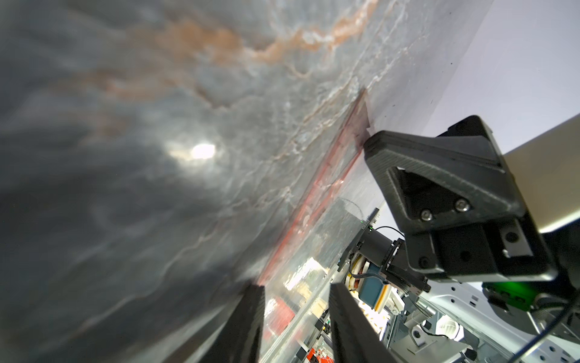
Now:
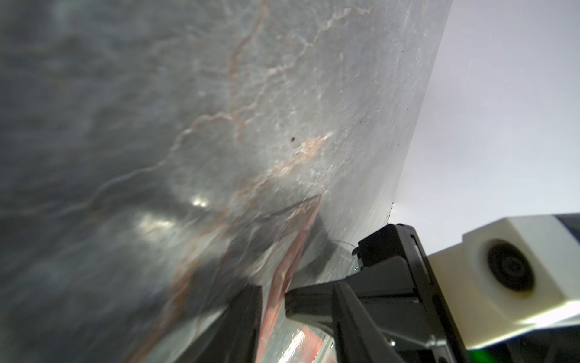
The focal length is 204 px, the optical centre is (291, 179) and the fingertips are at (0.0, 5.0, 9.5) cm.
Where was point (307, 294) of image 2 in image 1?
[397, 137]
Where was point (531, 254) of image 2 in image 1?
out of view
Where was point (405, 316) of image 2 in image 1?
[490, 178]
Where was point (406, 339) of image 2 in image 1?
[489, 195]
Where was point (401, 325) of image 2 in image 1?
[486, 183]
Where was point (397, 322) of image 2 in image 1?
[483, 180]
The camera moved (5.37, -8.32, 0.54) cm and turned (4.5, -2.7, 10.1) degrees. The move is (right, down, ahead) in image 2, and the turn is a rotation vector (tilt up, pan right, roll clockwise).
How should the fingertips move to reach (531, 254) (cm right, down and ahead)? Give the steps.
In image 1: out of view, so can't triangulate
Depth ≈ 7.9 cm
Right of the camera ≈ 9.3 cm
Down from the camera ≈ 2.7 cm
Offset = (right, down, depth) - fingertips = (9.3, 2.7, 7.9) - (0.0, 5.0, 9.5) = (9.3, -2.3, -1.6) cm
Between the fingers? no
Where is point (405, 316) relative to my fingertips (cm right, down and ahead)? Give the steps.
In image 1: (490, 178)
Lens distortion: small
Without the rotation = (490, 178) rotated by (-4.5, 2.7, -10.1) degrees = (507, 157)
Parallax in y = 157 - 316 = -159 px
Pixels from centre = 157 - 179 = -22 px
Depth = (focal length * move down - pixels from centre * move ahead) / parallax = (204 * (-8.32) - (-22) * 0.54) / (-159) = (-1697.28 - (-11.88)) / (-159) = -1685.4 / (-159) = 10.6 cm
Right of the camera ≈ 5.9 cm
Down from the camera ≈ 6.7 cm
Offset = (right, down, depth) - fingertips = (5.9, 6.7, 10.6) - (0.0, 5.0, 9.5) = (5.9, 1.7, 1.1) cm
Between the fingers? no
